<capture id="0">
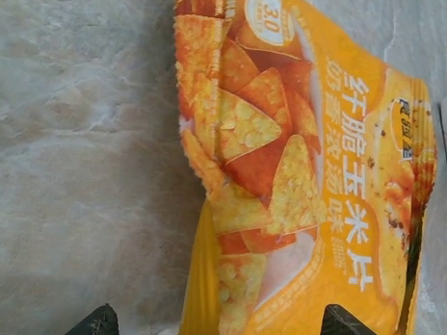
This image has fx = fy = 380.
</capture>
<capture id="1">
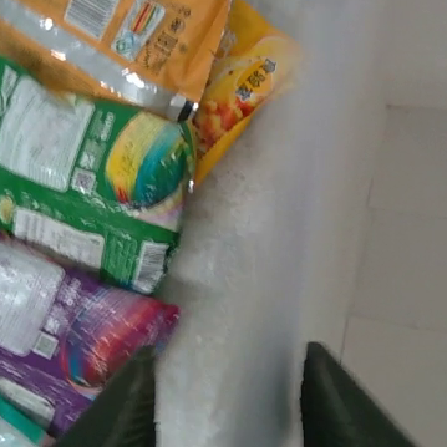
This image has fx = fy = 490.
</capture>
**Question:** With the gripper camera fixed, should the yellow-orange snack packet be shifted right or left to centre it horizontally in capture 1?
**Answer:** Right.

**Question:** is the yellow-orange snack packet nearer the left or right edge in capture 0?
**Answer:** Right.

